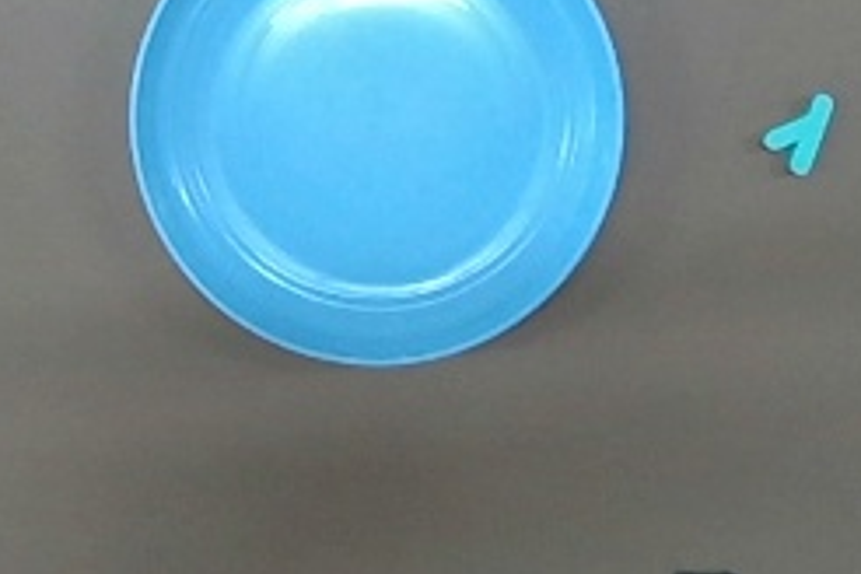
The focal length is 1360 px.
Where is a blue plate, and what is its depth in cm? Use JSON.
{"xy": [376, 78], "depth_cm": 55.8}
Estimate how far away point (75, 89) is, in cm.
57.1
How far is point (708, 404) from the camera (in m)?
0.57
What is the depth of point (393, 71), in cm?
55.8
